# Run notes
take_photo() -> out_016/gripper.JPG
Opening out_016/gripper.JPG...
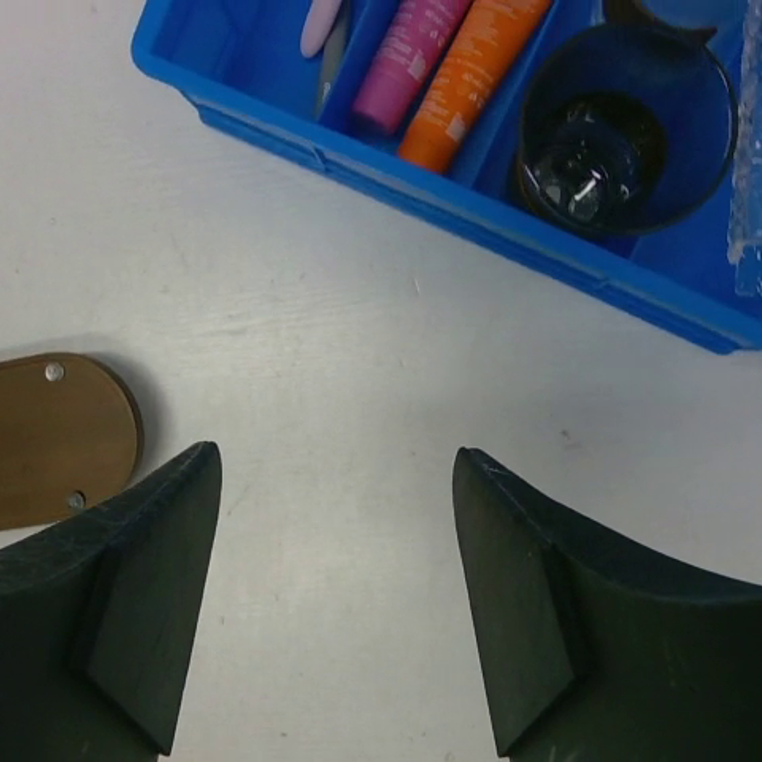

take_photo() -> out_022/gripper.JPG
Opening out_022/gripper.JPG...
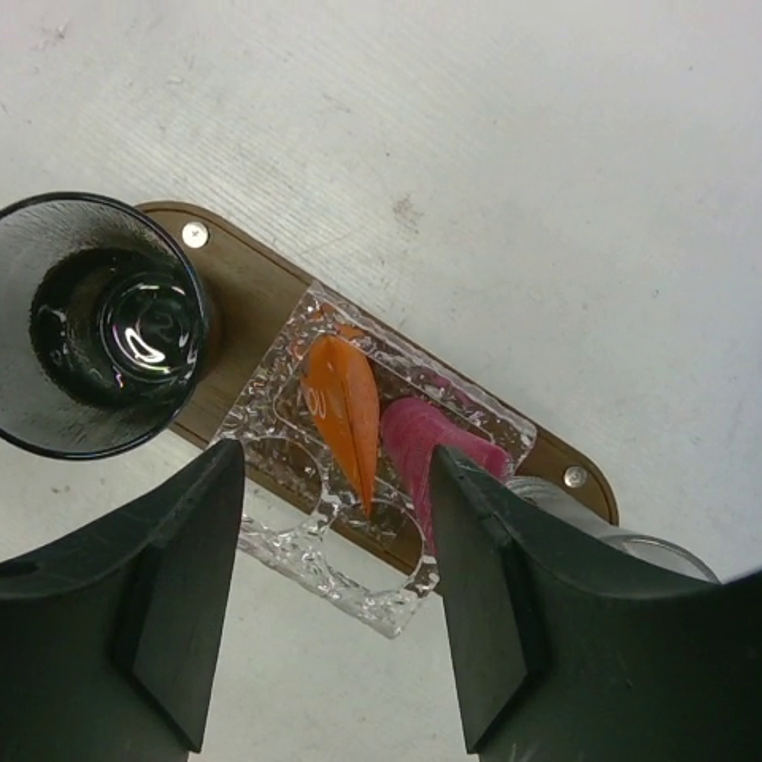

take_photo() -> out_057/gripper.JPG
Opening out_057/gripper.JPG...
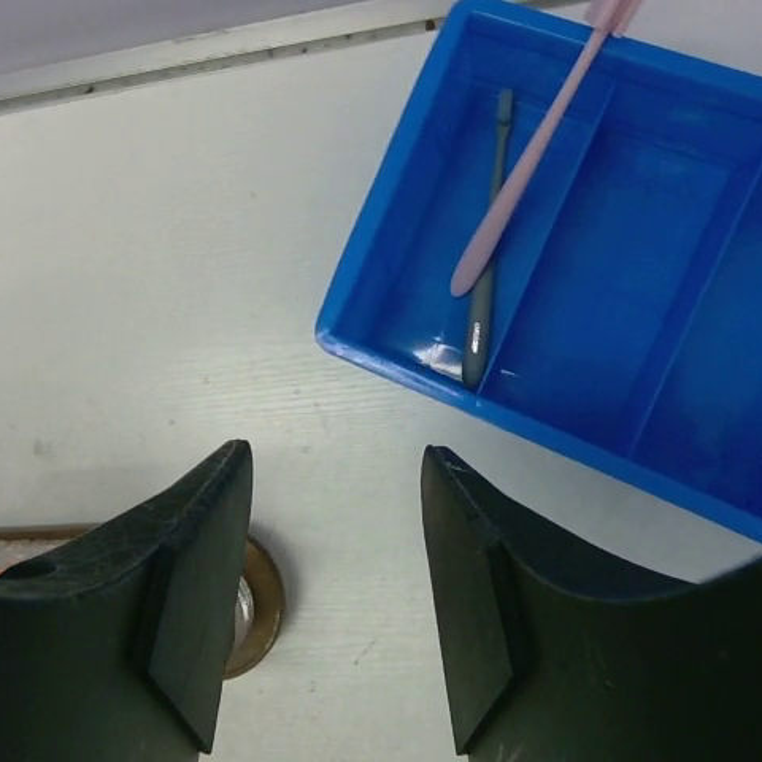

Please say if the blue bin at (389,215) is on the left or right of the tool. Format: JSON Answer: {"estimate": "right"}
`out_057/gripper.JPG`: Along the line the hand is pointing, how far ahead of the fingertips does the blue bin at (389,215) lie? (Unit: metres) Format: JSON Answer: {"estimate_m": 0.200}
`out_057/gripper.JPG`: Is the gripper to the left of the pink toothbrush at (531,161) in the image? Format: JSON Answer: {"estimate": true}
